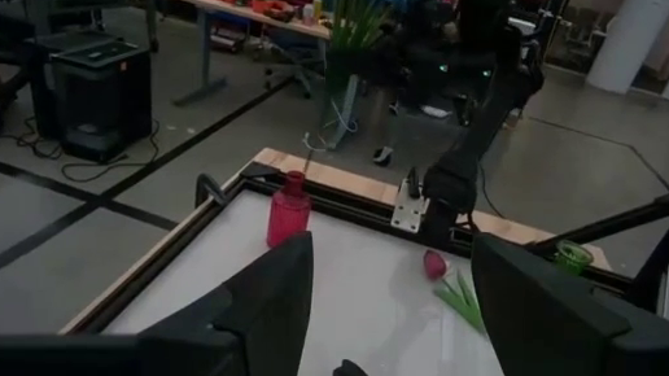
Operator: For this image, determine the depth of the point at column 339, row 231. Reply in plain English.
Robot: The point at column 339, row 231 is at a depth of 29.3 in.
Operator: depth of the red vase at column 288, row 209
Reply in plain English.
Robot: Judging by eye, the red vase at column 288, row 209 is 24.3 in from the camera.
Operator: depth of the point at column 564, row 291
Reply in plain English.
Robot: The estimated depth of the point at column 564, row 291 from the camera is 2.8 in.
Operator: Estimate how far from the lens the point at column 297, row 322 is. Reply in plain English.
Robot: The distance from the camera to the point at column 297, row 322 is 3.5 in.
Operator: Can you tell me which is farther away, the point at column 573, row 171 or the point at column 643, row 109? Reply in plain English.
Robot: Of the point at column 573, row 171 and the point at column 643, row 109, the one farther from the camera is the point at column 643, row 109.
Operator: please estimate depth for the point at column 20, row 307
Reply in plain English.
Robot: From the lens, the point at column 20, row 307 is about 58.5 in away.
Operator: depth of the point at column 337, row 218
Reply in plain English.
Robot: Seen from the camera, the point at column 337, row 218 lies at a depth of 30.6 in.
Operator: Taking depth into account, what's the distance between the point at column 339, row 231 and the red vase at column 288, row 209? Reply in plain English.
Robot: The direct distance between the point at column 339, row 231 and the red vase at column 288, row 209 works out to 6.1 in.
